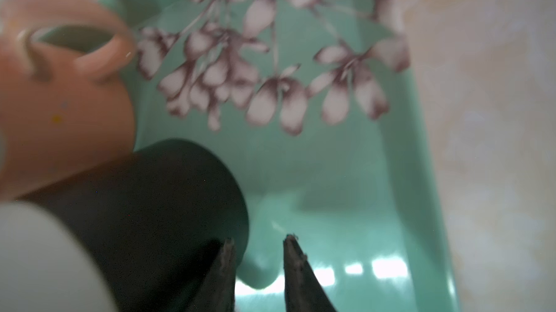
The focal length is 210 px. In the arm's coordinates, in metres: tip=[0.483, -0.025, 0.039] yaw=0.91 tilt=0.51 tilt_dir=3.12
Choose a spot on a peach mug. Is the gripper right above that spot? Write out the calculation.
Peach mug: at (49, 114)
Spot straight below the gripper: (272, 226)
Offset right in the picture ~ -0.089 m
Offset up in the picture ~ 0.057 m
Picture right, in the arm's axes = (cos(yaw), sin(yaw)) = (cos(0.91), sin(0.91)) = (0.614, 0.790)
Picture up, in the arm's axes = (-sin(yaw), cos(yaw)) = (-0.790, 0.614)
Move = offset right * picture right + offset up * picture up = -0.089 * (0.614, 0.790) + 0.057 * (-0.790, 0.614) = (-0.100, -0.035) m
New position = tip + move = (0.483, -0.025) + (-0.100, -0.035) = (0.383, -0.060) m
Distance to move = sqrt((-0.100)**2 + (-0.035)**2) = 0.106 m
Lined up (within 0.02 m)? 0.106 >= 0.02, so no
